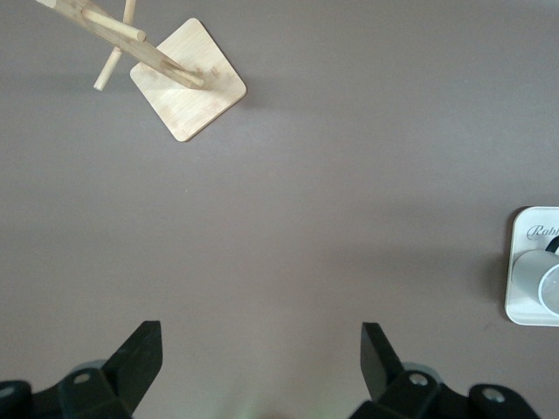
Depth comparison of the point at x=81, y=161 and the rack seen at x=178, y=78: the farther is the point at x=81, y=161.
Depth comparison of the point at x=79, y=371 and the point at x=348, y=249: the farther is the point at x=348, y=249.
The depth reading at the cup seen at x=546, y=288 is 0.562 m.
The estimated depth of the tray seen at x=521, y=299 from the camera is 0.611 m.
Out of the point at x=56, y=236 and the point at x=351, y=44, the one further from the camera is the point at x=56, y=236.
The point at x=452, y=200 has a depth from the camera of 0.604 m.
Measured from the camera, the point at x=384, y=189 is 0.612 m away.
